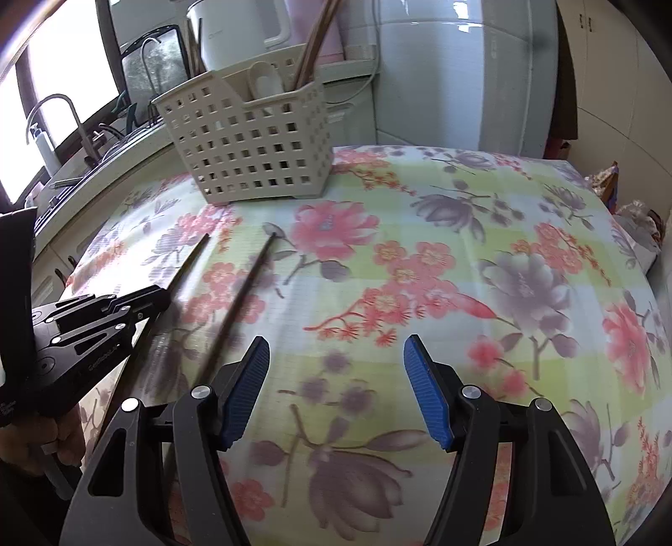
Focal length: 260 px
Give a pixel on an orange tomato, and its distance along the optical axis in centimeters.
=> I can't find the orange tomato in this picture.
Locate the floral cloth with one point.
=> 462,259
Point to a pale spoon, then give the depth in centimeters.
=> 263,82, 20.2cm
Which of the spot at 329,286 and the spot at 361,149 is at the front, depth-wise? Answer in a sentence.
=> When the spot at 329,286 and the spot at 361,149 are compared by distance to the camera, the closer is the spot at 329,286.
